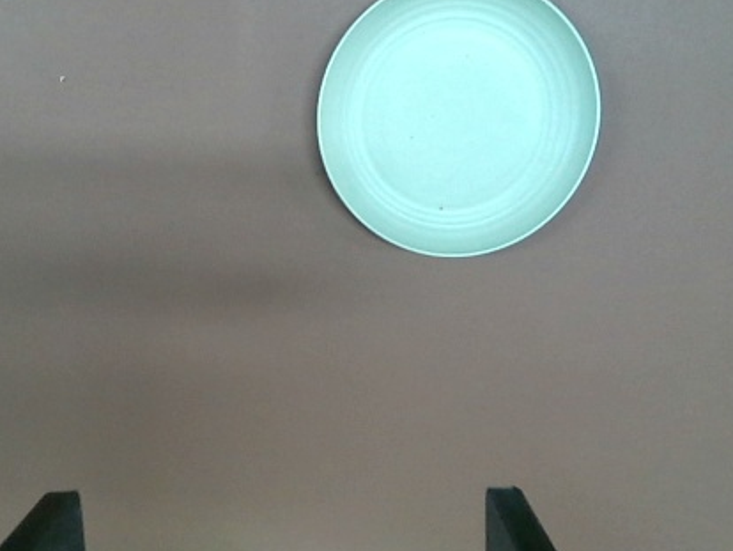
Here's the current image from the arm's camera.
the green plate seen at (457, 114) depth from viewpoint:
57 centimeters
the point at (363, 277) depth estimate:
61 centimeters
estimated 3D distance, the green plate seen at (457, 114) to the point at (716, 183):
23 centimeters
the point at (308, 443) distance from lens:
67 centimeters
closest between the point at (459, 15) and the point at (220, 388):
the point at (459, 15)
